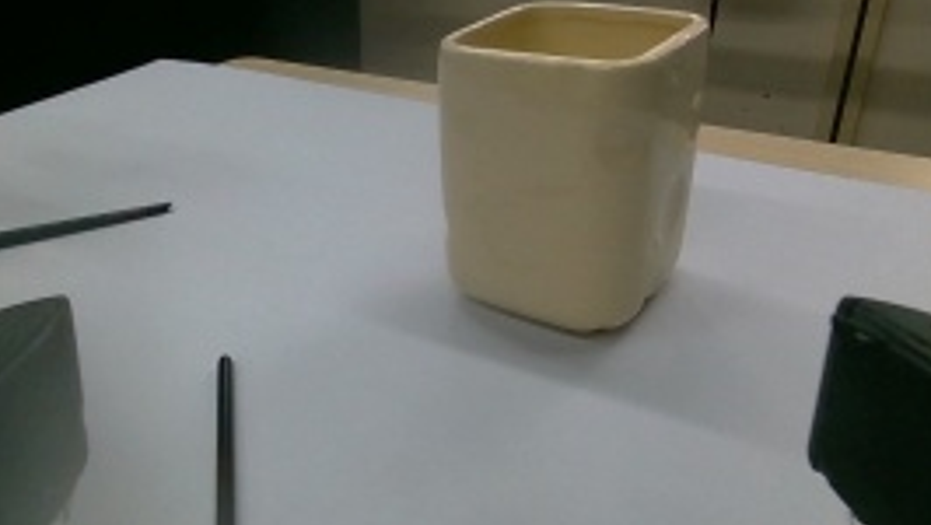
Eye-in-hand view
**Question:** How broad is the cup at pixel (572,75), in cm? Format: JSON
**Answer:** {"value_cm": 9.5}

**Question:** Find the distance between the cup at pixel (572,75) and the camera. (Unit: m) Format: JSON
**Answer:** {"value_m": 0.244}

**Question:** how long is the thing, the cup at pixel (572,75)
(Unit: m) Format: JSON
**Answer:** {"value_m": 0.133}

